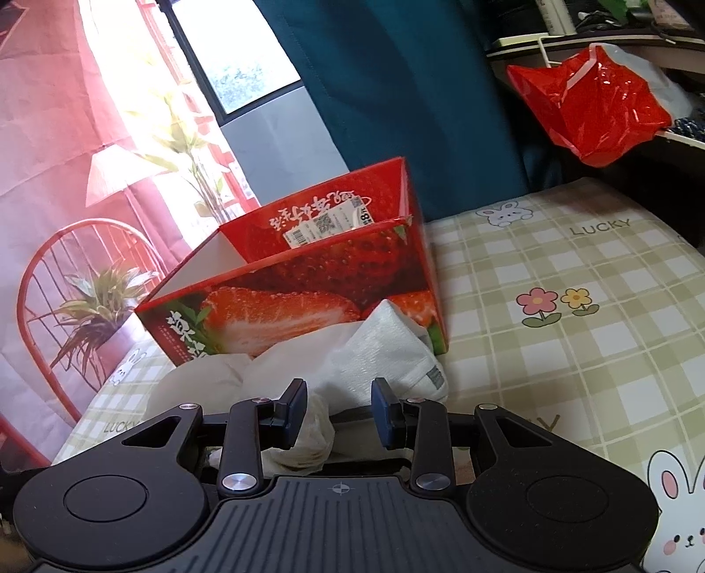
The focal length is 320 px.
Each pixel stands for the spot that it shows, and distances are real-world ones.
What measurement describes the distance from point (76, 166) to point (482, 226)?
80.9cm

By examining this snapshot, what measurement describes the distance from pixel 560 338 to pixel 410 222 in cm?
15.5

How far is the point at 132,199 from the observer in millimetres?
656

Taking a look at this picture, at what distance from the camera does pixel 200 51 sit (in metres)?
1.544

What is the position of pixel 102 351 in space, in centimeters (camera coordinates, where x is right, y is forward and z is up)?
(-48.0, 55.2, -8.7)

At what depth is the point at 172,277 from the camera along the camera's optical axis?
14.95 inches

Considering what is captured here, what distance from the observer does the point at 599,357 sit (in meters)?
0.189

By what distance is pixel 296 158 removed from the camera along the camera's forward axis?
1891 mm

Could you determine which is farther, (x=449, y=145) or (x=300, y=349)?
(x=449, y=145)

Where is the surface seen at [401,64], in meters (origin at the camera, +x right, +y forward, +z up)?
(0.092, 0.367, 0.347)

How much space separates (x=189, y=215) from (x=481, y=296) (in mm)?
800

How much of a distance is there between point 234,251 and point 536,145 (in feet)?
2.006

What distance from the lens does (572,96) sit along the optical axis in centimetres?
20.6

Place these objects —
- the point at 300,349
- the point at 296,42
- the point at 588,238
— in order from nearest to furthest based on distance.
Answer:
the point at 300,349, the point at 588,238, the point at 296,42

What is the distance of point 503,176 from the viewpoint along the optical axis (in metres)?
0.449

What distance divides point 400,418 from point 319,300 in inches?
6.65

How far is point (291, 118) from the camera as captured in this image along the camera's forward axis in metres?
1.759

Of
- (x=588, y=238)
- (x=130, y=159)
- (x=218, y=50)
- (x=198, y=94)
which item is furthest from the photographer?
(x=218, y=50)

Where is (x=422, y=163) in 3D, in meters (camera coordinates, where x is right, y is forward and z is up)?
(0.136, 0.472, 0.229)

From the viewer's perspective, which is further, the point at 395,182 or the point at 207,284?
the point at 395,182

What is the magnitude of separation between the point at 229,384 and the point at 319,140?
1.927m

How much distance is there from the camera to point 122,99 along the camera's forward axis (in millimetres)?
607

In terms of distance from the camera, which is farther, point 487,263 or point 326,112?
point 326,112
